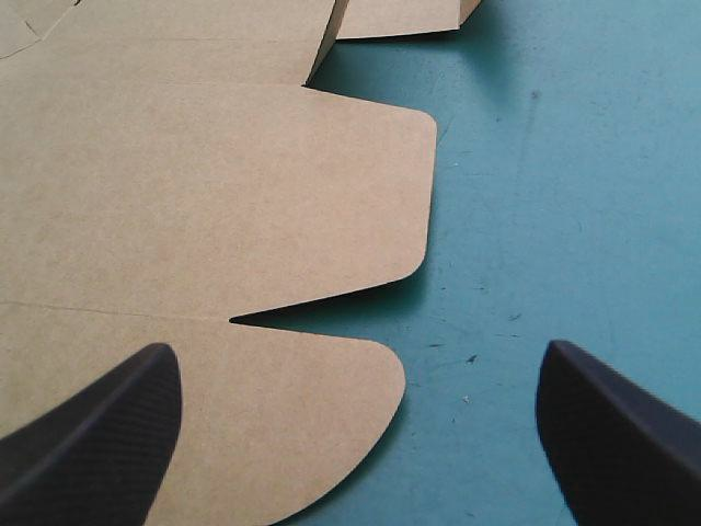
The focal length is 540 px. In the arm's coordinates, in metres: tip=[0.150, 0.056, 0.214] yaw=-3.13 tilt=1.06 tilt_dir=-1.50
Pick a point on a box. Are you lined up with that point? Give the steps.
Box: at (196, 186)
Going straight down, the gripper lands at: (381, 522)
Gap right in the image ~ -0.115 m
Gap up in the image ~ 0.197 m
Image right, in the arm's axes = (cos(yaw), sin(yaw)) = (cos(-3.13), sin(-3.13)) = (-1.000, -0.012)
Image up, in the arm's axes = (-sin(yaw), cos(yaw)) = (0.012, -1.000)
Move = gap right * image right + gap up * image up = -0.115 * (-1.000, -0.012) + 0.197 * (0.012, -1.000) = (0.117, -0.196) m
Goal = tip + move = (0.150, 0.056) + (0.117, -0.196) = (0.267, -0.140) m
Length of the move = sqrt(0.117**2 + (-0.196)**2) = 0.228 m
Lined up (within 0.02 m)? 0.228 >= 0.02, so no
